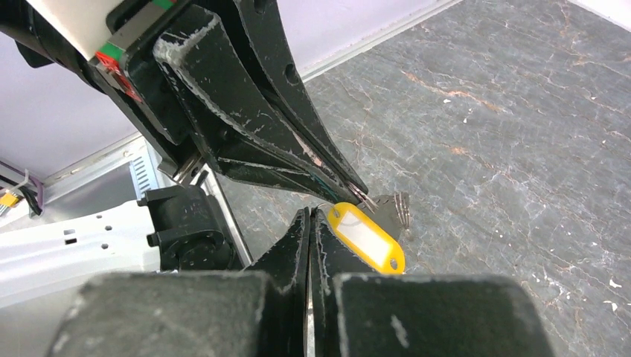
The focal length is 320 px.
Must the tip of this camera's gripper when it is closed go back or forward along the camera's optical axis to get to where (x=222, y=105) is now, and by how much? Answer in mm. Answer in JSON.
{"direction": "back", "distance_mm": 39}

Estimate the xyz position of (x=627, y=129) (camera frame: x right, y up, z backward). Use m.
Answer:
(0.431, 0.070, -0.440)

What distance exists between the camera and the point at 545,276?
36.9 cm

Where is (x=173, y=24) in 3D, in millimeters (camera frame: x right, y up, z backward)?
(-43, 47, -97)

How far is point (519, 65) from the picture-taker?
52.4cm

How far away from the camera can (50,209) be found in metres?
0.540

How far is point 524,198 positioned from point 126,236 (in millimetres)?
465

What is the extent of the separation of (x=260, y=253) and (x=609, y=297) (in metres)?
0.408

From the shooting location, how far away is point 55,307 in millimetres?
448

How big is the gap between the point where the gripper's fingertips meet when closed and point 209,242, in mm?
217

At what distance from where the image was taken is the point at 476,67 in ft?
1.765

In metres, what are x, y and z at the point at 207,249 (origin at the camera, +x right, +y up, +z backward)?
(-0.109, -0.072, -0.331)

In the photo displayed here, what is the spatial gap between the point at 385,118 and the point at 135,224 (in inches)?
15.05

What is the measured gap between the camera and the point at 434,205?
43.3cm

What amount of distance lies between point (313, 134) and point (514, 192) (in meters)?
0.385

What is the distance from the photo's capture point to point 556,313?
1.148 ft

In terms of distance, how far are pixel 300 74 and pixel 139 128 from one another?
20.45 inches

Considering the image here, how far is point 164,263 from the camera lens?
0.316m

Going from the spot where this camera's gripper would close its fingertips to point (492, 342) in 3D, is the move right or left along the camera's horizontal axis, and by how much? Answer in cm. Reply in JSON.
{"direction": "right", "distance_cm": 1.8}

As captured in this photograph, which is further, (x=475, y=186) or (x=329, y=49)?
(x=329, y=49)

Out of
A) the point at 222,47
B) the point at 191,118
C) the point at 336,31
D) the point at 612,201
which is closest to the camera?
the point at 222,47

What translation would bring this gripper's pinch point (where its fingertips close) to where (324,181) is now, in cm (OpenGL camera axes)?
(0.7, 1.6, -0.9)

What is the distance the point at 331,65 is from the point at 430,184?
29.8 centimetres

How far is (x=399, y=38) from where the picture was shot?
602 mm

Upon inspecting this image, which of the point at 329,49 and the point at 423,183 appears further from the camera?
the point at 329,49

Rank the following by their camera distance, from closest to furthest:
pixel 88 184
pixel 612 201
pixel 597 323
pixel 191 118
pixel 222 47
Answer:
pixel 222 47 → pixel 191 118 → pixel 597 323 → pixel 612 201 → pixel 88 184

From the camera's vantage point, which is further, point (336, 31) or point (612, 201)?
point (336, 31)
